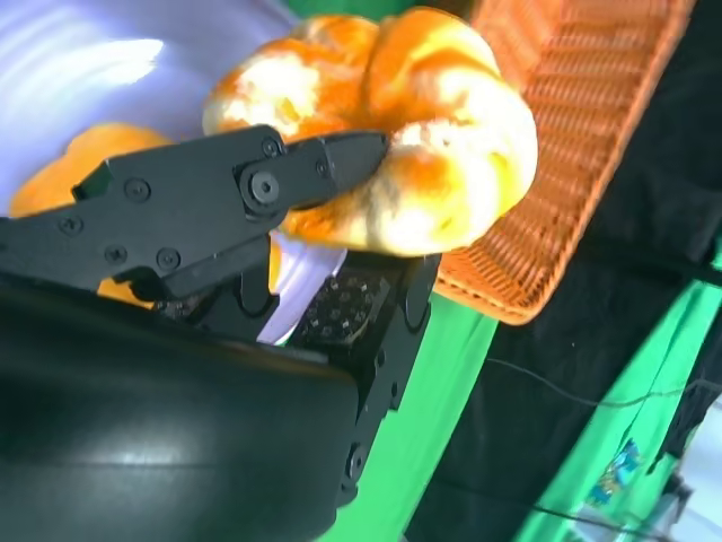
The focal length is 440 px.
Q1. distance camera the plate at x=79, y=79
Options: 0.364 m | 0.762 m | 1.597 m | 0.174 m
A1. 0.174 m

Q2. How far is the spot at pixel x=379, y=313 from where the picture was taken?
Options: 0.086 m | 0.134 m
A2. 0.134 m

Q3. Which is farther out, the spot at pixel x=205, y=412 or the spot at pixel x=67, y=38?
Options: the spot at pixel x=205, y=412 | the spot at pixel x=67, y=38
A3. the spot at pixel x=67, y=38

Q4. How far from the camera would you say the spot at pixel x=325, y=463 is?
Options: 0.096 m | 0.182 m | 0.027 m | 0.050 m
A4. 0.096 m

